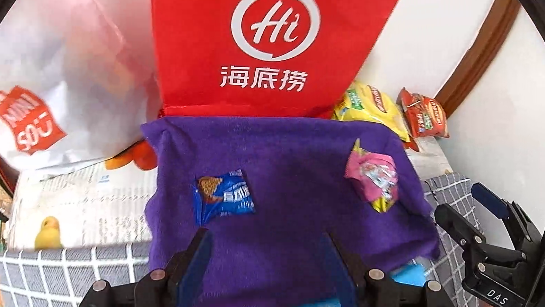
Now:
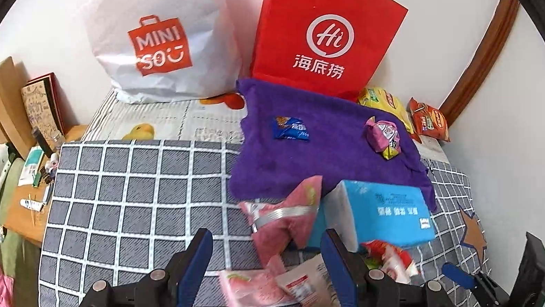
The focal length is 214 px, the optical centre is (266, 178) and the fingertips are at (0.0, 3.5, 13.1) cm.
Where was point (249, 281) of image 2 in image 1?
out of view
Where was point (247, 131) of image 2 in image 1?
[154, 225]
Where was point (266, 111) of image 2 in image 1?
[182, 174]
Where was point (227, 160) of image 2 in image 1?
[137, 277]
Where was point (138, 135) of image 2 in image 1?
[47, 234]
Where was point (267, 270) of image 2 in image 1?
out of view
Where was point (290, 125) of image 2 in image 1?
[222, 196]
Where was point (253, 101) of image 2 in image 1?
[162, 162]
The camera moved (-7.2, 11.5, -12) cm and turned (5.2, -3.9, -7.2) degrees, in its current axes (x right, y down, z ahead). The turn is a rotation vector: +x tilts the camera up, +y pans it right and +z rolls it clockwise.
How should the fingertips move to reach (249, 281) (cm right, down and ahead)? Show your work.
In image 1: out of view, so can't triangulate
Depth ≈ 18.9 cm
Right of the camera ≈ -1.6 cm
Down from the camera ≈ 10.0 cm
Offset = (right, down, depth) − fingertips = (-1.6, 10.0, 18.9) − (0.0, 3.5, 13.1) = (-1.6, 6.5, 5.8) cm
Between the fingers? no
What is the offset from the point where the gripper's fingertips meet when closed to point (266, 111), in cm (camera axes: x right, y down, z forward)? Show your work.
In image 1: (182, 174)
Lens distortion: small
Corrected for the turn = (182, 174) rotated by (-5.2, 3.9, 7.2) degrees = (198, 184)
Disparity in y = 184 − 111 = 73 px
Pixels from centre = 184 − 178 = 6 px
Depth = (focal length × move down − pixels from centre × move ahead) / disparity = (214 × 11.5 − 6 × (-12)) / 73 = (2461 − (-72)) / 73 = 2533 / 73 = 34.7 cm
Right of the camera ≈ 0.0 cm
Down from the camera ≈ -11.1 cm
Offset = (right, down, depth) − fingertips = (0.0, -11.1, 34.7) − (0.0, 3.5, 13.1) = (0.0, -14.6, 21.6) cm
Between the fingers? no
